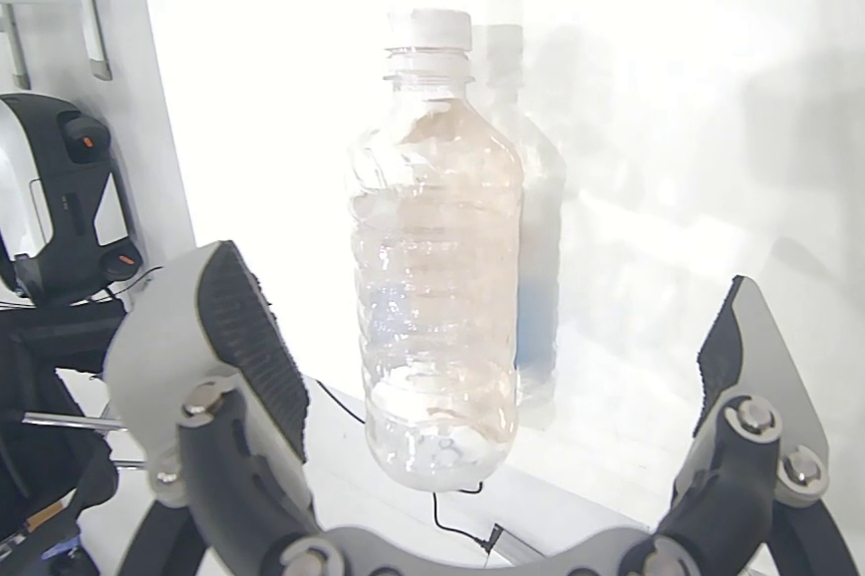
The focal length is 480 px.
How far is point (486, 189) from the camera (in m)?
0.16
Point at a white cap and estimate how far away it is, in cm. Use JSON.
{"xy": [426, 27], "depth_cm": 14.6}
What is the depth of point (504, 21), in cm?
17.6
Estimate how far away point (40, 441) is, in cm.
123.3
